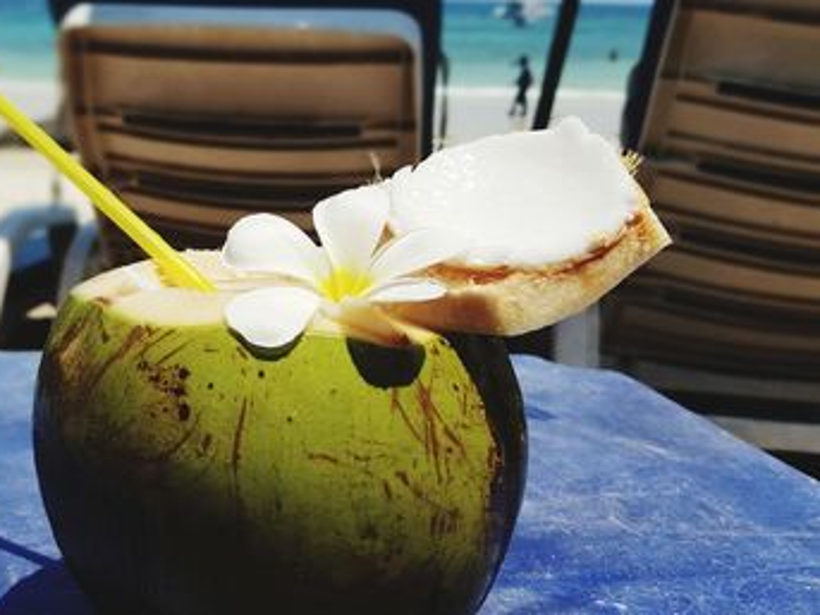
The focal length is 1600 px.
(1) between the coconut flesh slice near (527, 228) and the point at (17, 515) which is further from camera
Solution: point at (17, 515)
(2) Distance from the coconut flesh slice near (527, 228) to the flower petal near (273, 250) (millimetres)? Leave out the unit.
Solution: 77
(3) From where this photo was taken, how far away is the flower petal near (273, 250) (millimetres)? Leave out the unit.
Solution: 489
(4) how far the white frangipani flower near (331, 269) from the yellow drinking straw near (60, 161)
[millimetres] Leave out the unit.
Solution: 91
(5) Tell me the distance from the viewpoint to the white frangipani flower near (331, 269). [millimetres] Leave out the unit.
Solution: 490
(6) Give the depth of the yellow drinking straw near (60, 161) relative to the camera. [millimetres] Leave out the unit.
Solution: 500
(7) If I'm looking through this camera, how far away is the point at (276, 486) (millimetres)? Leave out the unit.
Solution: 459
